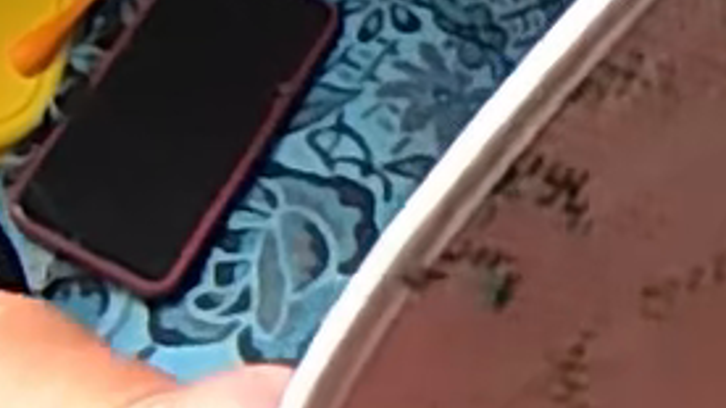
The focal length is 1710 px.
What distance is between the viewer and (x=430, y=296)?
8.00 inches

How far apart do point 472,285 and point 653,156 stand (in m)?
0.026

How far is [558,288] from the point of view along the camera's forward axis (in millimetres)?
212

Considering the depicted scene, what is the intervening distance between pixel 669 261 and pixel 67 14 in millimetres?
547

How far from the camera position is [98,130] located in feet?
2.353

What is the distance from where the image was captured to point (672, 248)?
218 millimetres

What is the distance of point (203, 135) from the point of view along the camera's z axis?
0.716m

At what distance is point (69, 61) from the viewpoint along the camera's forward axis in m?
0.721

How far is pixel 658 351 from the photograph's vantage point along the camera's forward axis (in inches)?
9.00

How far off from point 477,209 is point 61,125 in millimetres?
536

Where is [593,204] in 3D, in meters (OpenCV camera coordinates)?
(0.027, 0.000, 0.207)

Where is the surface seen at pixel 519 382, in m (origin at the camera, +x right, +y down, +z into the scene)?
(0.019, 0.022, 0.219)

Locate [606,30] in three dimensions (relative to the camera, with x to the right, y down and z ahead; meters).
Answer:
(0.027, -0.019, 0.192)

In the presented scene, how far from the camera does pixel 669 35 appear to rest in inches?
7.78

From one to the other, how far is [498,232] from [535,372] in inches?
0.99

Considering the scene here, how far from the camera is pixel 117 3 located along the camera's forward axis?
74.8 cm
